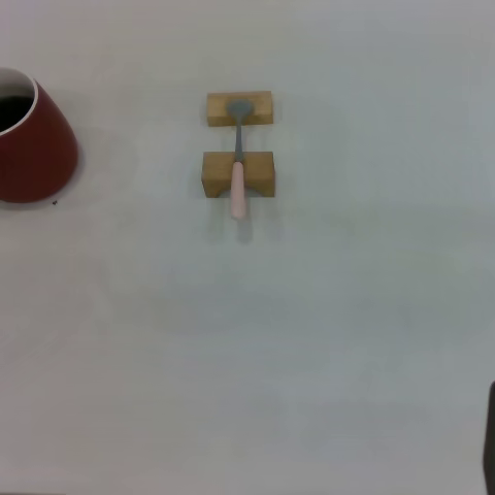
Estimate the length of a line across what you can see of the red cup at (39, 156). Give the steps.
Physical size ≈ 9.9 cm
Edges: (39, 84), (39, 200)
Apparent size = 200 - 84 = 116 px
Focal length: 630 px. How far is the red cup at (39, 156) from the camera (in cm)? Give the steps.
Distance from the camera = focal length × physical size / apparent size = 630 × 9.9 / 116 = 53.8 cm
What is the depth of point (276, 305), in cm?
50.4
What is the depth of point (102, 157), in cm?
56.6
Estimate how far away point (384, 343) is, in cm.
49.1
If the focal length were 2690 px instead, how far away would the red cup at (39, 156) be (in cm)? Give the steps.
Distance from the camera = focal length × physical size / apparent size = 2690 × 9.9 / 116 = 229.6 cm
